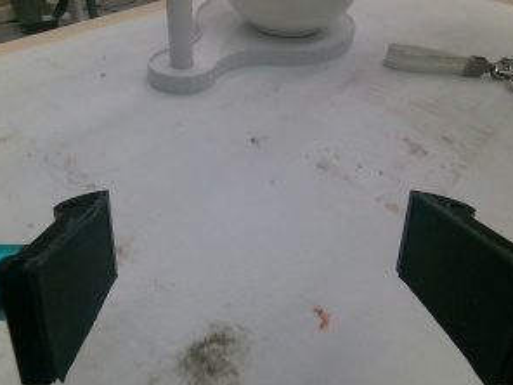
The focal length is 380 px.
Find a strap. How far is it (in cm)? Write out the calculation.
Pixel: (411, 58)
Opposite edges: (386, 55), (487, 69)
Span in the image = √((487 − 386)² + (69 − 55)²) = 102 px
Physical span ≈ 9.2 cm
Distance = focal length × physical span / span in the image = 380 × 9.2 / 102 = 34.3 cm
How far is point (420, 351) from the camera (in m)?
0.17
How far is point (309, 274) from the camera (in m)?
0.19
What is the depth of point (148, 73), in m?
0.32
